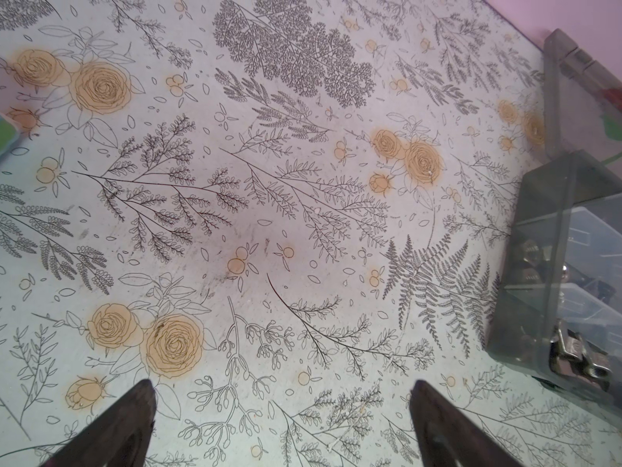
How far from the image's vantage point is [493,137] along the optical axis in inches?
12.39

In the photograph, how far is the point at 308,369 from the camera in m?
0.197

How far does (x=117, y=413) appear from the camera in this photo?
7.0 centimetres

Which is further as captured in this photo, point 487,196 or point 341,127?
point 487,196

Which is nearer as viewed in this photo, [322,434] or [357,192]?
[322,434]

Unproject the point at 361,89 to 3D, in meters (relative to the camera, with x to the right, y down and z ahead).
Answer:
(0.047, -0.129, 0.266)

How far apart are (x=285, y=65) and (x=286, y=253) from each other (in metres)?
0.160

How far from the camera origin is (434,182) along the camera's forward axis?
0.901ft

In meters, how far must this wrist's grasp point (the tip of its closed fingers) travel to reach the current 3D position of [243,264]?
0.117

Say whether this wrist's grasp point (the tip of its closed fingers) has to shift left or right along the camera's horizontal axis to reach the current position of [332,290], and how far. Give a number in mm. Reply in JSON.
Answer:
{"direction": "right", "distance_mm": 27}

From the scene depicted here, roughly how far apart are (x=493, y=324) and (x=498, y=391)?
0.182 feet

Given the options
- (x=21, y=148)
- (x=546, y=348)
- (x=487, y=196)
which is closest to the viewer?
(x=21, y=148)

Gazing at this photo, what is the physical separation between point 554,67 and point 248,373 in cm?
46.2

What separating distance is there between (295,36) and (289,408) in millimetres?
298

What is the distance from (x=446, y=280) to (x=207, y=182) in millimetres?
228

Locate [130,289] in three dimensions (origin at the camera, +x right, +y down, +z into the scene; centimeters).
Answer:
(-12.4, 3.6, 16.6)

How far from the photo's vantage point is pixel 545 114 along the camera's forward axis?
1.057 ft

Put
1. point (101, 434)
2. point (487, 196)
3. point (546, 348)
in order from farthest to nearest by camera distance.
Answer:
point (487, 196)
point (546, 348)
point (101, 434)

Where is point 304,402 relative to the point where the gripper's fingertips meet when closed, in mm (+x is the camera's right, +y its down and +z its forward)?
(5, 64, 101)

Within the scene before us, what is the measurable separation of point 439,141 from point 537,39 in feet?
0.747

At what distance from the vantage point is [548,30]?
383 millimetres

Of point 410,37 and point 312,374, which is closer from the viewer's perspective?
point 312,374

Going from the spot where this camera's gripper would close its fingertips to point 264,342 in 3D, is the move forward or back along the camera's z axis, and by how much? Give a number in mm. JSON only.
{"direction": "forward", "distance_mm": 99}

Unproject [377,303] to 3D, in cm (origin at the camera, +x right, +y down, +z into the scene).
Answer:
(5.5, 5.6, 22.8)

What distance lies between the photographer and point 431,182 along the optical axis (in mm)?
273

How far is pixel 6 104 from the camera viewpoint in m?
0.160

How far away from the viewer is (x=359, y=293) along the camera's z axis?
0.224m
